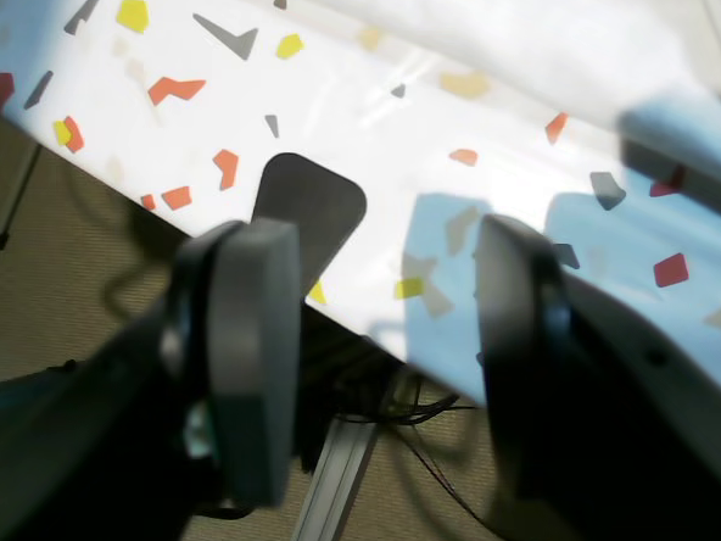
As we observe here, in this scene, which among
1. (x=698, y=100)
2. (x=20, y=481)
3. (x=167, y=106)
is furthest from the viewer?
(x=167, y=106)

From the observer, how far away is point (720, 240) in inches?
7.03

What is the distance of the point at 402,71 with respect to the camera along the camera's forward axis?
0.699 feet

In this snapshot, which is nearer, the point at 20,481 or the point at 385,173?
the point at 20,481

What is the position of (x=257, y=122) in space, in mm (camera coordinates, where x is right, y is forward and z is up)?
(-35, 230, 50)

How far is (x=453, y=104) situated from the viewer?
0.209m

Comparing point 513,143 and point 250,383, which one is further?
point 513,143

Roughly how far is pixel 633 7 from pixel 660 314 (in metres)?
0.084

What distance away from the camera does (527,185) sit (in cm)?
19.9

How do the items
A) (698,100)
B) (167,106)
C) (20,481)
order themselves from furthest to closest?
(167,106) → (698,100) → (20,481)

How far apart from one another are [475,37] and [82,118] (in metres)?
0.150

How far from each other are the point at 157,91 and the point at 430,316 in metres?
0.128

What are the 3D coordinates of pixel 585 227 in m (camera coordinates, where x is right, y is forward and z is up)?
(0.065, 0.192, 0.012)

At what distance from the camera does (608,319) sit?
0.084 metres

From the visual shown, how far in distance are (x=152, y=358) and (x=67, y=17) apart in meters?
0.218

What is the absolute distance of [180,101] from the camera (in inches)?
9.42

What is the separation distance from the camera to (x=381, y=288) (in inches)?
8.36

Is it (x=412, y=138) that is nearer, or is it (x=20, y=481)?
(x=20, y=481)

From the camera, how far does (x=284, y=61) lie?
0.738 ft

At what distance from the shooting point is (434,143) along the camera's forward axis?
211 mm

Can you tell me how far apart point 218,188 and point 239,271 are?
0.155 m

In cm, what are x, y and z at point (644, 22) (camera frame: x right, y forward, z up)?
(7.7, 17.7, 6.7)

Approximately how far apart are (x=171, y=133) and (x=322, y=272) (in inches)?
3.01
